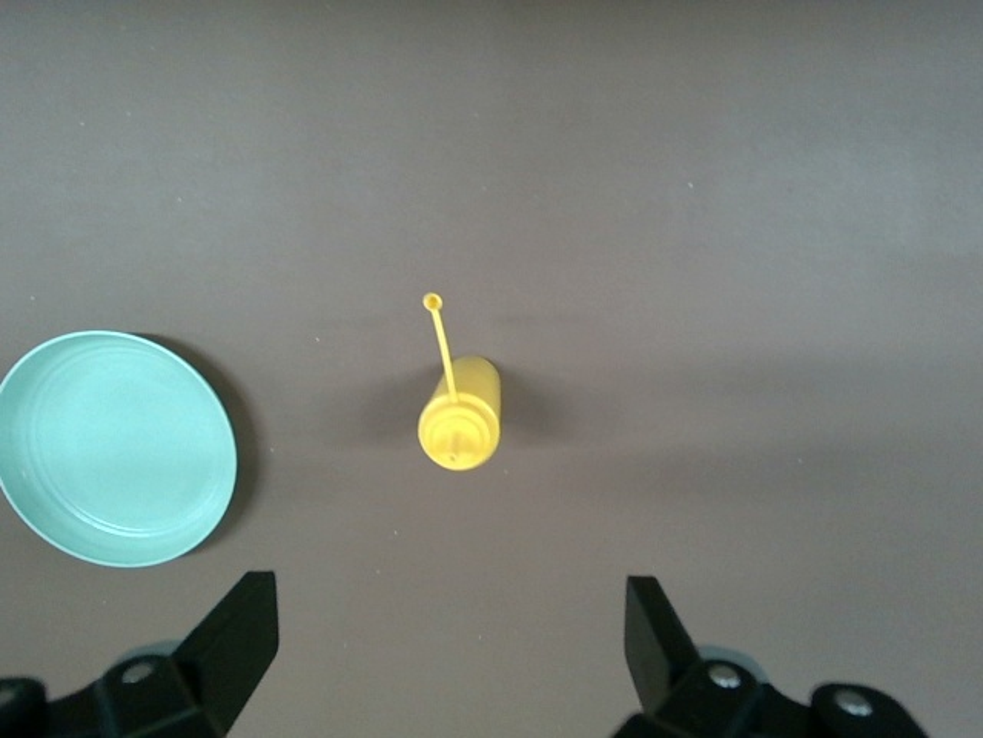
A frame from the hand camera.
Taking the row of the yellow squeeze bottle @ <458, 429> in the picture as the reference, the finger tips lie below it.
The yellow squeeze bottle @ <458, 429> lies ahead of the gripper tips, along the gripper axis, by 174 millimeters.
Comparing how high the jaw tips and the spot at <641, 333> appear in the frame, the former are lower.
